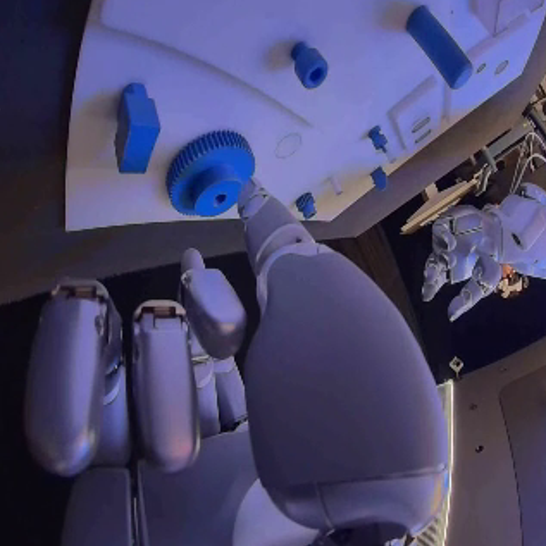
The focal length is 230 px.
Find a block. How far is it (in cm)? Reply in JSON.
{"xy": [136, 128], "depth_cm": 6.6}
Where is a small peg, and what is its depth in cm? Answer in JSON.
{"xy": [307, 62], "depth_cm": 8.3}
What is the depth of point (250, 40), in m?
0.076
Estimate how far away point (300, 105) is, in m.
0.125
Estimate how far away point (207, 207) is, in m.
0.137
